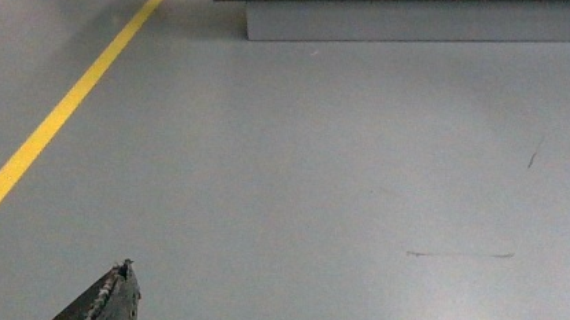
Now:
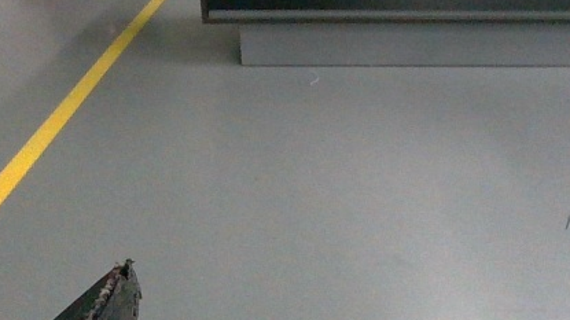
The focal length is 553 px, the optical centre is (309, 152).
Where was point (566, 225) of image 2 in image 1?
[531, 165]
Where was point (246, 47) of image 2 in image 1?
[252, 24]
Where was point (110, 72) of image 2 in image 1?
[129, 45]
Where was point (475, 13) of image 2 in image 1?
out of view
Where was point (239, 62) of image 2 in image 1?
[246, 38]
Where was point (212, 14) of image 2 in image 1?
out of view
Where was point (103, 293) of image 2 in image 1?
on the gripper
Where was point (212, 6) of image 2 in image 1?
out of view
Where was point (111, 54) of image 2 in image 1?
[129, 31]
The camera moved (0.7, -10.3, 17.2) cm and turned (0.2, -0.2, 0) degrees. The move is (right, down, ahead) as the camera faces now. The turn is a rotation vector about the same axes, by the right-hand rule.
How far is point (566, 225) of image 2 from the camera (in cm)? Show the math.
Same point in image 1: (531, 165)
Lens distortion: small
Without the rotation = (531, 165) rotated by (-0.2, 0.2, 0) degrees = (533, 167)
Shift in y = 167 − 225 = -58 px
Pixels from centre = 167 − 152 = 15 px
Depth = (focal length × move down − pixels from centre × move ahead) / shift = (553 × (-10.3) − 15 × 17.2) / (-58) = (-5695.9 − 258) / (-58) = -5953.9 / (-58) = 102.7 cm
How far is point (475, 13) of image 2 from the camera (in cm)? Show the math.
Same point in image 1: out of view, so can't triangulate
Depth ≈ 150.8 cm
